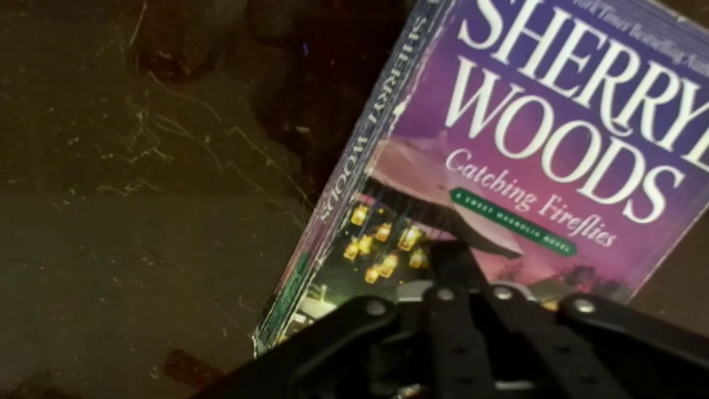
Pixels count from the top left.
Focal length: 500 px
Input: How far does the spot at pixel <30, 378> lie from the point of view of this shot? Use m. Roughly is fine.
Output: The depth is 0.22 meters.
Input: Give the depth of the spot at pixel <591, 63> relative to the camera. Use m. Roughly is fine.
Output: The camera is 0.15 meters from the spot at pixel <591, 63>.
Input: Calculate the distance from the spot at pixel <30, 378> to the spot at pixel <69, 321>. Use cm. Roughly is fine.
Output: Just about 4 centimeters.
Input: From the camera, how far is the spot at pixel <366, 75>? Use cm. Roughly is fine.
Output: 18 centimeters, roughly.
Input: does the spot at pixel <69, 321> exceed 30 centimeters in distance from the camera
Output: no
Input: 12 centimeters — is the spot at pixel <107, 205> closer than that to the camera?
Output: no
